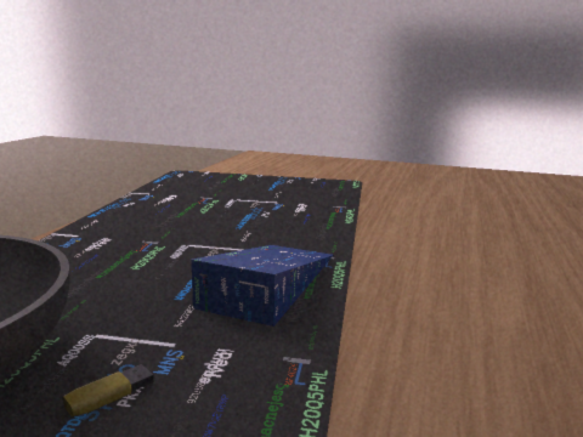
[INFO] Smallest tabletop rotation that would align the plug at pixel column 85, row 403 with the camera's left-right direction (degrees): 44°
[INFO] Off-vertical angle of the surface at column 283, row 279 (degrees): 1°
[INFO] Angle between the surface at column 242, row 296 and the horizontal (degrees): 90°
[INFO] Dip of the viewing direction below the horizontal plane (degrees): 17°
